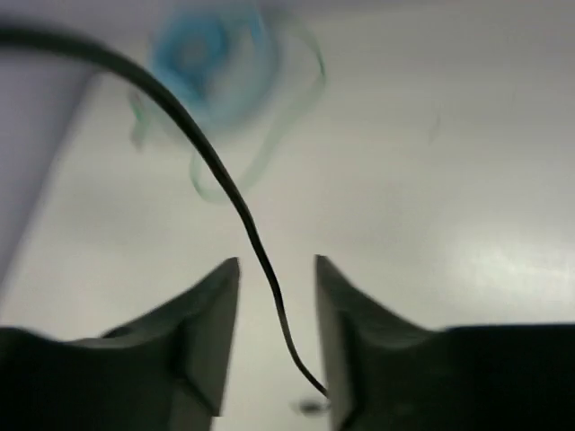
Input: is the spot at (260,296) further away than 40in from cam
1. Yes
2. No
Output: 2
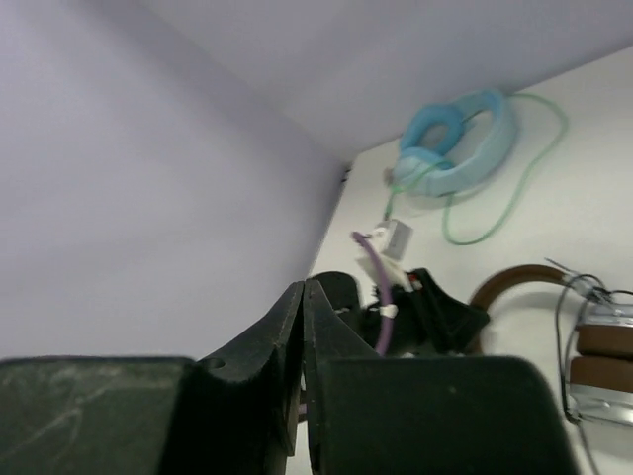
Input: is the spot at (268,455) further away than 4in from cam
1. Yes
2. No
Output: 2
